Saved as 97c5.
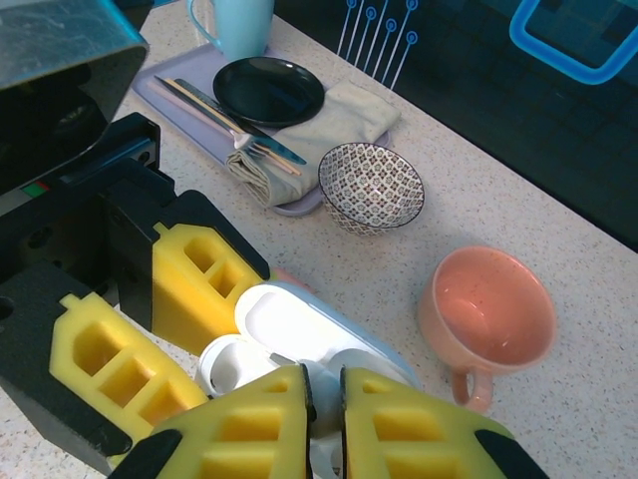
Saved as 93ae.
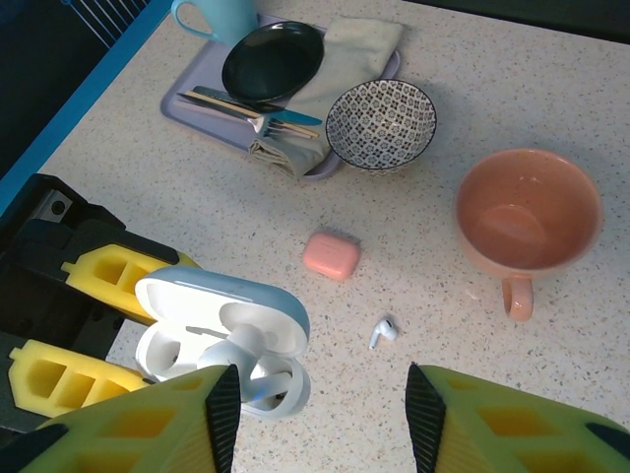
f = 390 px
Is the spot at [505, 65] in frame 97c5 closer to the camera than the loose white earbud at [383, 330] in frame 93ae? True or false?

false

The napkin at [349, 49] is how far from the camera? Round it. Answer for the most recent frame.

roughly 50cm

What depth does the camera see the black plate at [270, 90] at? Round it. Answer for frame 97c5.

roughly 53cm

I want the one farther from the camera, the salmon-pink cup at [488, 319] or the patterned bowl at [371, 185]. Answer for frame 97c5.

the patterned bowl

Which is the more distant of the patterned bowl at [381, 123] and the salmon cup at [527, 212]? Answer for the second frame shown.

the patterned bowl

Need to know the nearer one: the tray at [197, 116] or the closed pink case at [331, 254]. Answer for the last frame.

the closed pink case

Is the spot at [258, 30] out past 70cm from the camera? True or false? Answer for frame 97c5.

false

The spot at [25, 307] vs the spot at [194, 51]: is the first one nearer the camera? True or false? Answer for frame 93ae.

true

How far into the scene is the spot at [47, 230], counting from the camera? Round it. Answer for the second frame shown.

roughly 15cm

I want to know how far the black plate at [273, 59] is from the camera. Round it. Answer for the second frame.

roughly 54cm

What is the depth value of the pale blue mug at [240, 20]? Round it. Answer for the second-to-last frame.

roughly 51cm

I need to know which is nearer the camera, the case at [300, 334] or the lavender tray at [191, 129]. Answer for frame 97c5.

the case

